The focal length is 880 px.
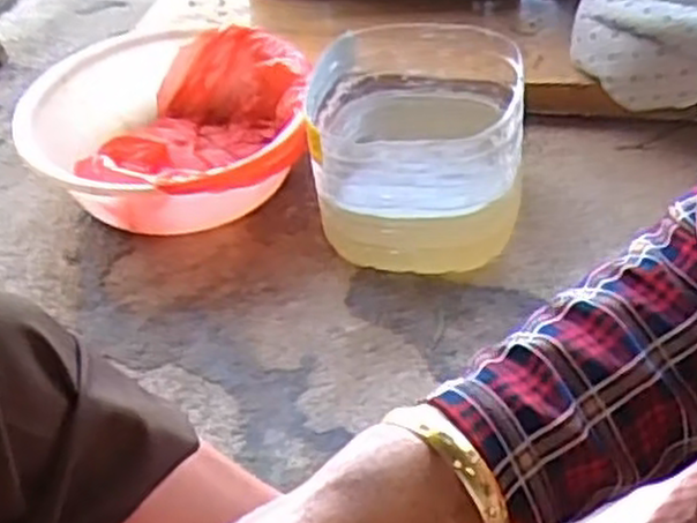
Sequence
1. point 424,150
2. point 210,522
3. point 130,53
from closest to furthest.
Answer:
point 210,522 < point 424,150 < point 130,53

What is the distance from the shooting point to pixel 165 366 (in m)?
0.99

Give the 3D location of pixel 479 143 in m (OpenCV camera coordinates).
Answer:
(0.141, -0.127, 0.941)

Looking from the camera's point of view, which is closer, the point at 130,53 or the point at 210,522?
the point at 210,522

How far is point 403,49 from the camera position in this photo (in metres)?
1.12

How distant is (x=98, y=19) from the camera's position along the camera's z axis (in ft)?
5.39

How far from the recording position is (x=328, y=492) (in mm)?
267

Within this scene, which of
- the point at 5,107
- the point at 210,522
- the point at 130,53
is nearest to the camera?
the point at 210,522

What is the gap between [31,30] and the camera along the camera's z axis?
1.62 m

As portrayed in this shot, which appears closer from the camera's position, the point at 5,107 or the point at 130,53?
the point at 130,53

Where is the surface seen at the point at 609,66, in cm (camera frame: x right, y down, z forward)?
(35.0, -26.2, 114.9)

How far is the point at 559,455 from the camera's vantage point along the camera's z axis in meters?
0.30

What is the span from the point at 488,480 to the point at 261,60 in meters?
1.05

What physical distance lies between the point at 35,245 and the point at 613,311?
3.241 ft

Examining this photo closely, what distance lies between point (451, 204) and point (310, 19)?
1.808 ft

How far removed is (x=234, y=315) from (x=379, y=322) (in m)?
0.17

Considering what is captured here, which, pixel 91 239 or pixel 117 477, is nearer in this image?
pixel 117 477

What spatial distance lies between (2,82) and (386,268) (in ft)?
2.58

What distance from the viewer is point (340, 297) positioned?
1053 millimetres

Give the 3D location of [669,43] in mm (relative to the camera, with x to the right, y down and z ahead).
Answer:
(415, -283, 1102)

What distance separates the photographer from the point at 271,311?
1.06 metres

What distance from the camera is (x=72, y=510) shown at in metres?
0.52

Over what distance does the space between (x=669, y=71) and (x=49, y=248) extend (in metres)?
0.84
